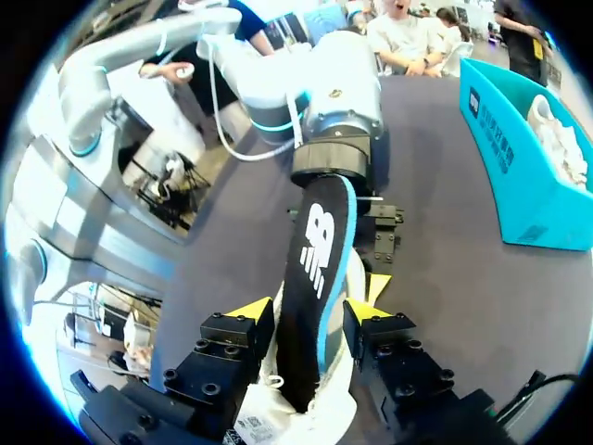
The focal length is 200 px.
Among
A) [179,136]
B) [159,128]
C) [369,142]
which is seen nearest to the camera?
[369,142]

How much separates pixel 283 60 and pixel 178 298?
1.632 feet

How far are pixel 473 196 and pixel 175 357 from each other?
24.97 inches

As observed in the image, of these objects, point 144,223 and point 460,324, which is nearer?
point 460,324

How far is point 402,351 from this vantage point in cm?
6.4

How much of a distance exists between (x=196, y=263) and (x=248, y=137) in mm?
412

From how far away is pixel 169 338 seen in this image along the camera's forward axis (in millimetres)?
303

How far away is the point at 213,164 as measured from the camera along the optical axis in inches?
91.77

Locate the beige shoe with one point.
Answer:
(561, 139)

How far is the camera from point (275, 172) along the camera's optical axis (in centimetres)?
40.3

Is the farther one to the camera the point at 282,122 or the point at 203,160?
the point at 203,160

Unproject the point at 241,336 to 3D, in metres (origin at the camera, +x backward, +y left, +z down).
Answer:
(-0.074, 0.031, 0.049)

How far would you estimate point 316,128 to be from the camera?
8.39 inches

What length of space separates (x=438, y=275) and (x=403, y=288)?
0.049 meters

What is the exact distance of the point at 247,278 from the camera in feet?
0.993

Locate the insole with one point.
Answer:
[319,270]

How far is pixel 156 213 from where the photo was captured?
1.701 meters

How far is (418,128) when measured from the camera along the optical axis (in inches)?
12.59

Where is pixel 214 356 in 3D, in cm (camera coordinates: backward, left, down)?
(-6.2, 4.0, 5.4)
